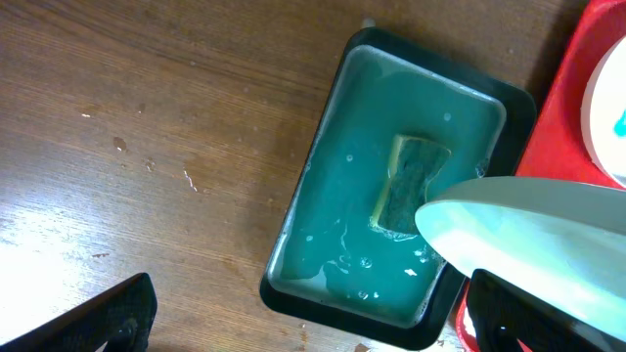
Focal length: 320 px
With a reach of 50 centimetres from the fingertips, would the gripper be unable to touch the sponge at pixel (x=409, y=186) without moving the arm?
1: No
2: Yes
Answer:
1: No
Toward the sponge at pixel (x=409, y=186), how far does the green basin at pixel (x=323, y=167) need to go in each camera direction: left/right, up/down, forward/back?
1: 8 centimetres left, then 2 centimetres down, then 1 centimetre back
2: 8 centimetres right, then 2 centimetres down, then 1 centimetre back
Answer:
2: 8 centimetres right, then 2 centimetres down, then 1 centimetre back
